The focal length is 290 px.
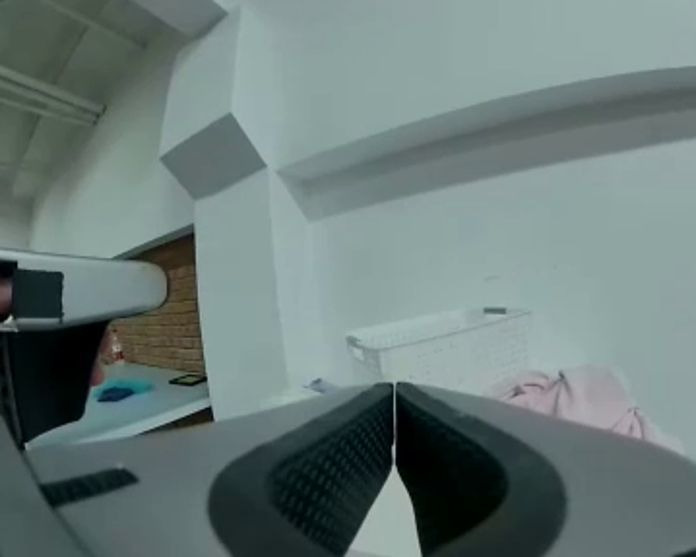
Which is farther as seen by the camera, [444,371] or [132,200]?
[132,200]

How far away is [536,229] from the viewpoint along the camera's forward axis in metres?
0.683

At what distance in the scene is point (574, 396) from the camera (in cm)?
32.1

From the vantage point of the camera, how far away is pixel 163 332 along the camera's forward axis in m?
1.526

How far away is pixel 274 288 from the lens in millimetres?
859

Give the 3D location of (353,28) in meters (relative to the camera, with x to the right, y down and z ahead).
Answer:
(-0.008, -0.810, 0.763)

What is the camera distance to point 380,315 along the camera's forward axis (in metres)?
0.907

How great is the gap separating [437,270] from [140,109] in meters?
2.056

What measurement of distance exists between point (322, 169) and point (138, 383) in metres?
1.124

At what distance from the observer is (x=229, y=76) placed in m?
0.781

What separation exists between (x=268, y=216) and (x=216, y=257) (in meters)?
0.274

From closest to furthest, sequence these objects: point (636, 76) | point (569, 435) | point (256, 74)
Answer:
point (569, 435), point (636, 76), point (256, 74)

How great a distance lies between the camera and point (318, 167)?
3.018 feet

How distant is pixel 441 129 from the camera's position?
0.725 metres

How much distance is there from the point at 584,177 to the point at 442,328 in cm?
57.5

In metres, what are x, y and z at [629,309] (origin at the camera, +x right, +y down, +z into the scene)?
(0.724, 0.103, 0.563)

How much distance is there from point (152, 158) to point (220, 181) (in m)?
0.803

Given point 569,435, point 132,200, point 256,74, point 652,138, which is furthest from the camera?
point 132,200

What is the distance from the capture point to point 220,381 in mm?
995

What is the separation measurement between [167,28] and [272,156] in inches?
73.60

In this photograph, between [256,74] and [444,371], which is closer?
[444,371]

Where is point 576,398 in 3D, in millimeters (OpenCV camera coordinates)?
(304, 175, 318)

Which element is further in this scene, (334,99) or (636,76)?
(334,99)
